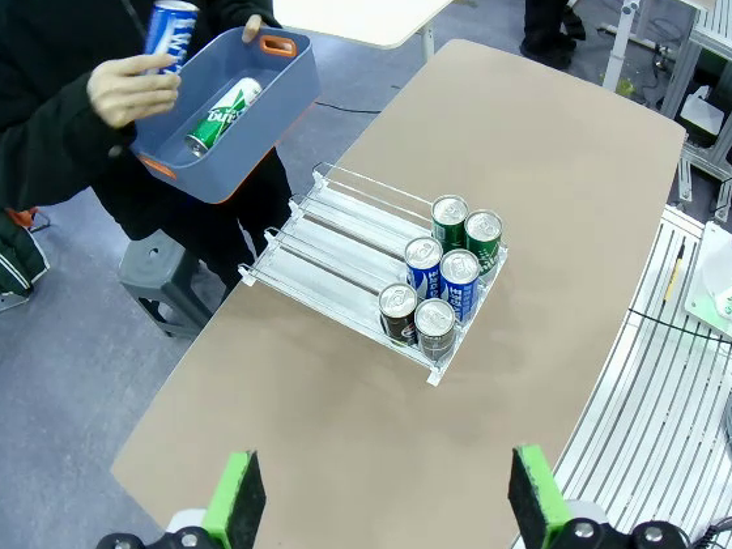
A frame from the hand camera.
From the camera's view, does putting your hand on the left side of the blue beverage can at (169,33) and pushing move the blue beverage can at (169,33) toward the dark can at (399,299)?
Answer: yes
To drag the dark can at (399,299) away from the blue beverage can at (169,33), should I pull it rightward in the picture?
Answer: yes
